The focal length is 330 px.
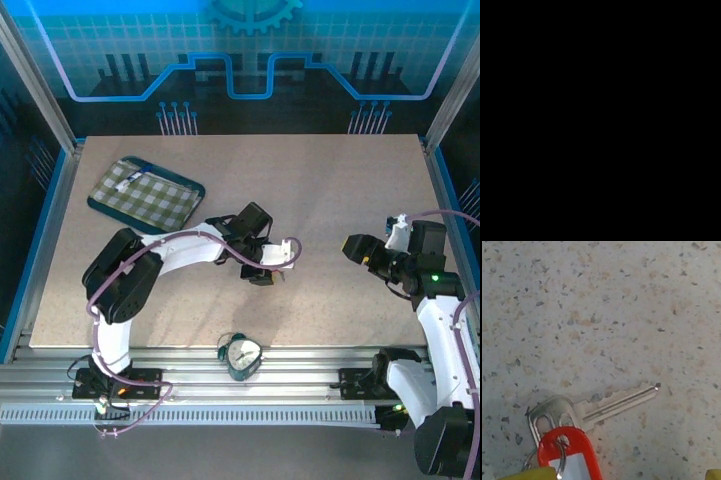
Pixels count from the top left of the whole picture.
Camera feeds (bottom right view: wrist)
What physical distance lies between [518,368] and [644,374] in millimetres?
53

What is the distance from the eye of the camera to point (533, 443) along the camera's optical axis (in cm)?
13.6

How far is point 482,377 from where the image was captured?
0.470ft

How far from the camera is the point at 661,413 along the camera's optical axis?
12.8 cm

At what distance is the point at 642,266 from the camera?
136mm

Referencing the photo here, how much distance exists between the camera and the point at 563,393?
13.6cm

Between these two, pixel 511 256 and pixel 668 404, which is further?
pixel 511 256

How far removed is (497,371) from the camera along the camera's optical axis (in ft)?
0.467

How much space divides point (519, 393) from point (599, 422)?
3.6cm

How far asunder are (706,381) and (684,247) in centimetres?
5.5

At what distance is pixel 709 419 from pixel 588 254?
0.276ft

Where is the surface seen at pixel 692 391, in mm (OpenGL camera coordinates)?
(36, -12, -126)

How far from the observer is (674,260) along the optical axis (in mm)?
134

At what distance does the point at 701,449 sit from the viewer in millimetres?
123

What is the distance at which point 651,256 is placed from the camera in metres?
0.136

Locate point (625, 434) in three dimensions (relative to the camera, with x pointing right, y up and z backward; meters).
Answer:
(0.010, -0.029, -0.129)

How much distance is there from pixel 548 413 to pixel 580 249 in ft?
0.231

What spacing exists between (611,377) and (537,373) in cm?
3.1

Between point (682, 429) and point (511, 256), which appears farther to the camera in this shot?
point (511, 256)

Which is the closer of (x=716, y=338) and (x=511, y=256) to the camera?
(x=716, y=338)

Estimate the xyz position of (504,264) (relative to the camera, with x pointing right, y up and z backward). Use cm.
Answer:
(-4.2, 4.2, -14.8)
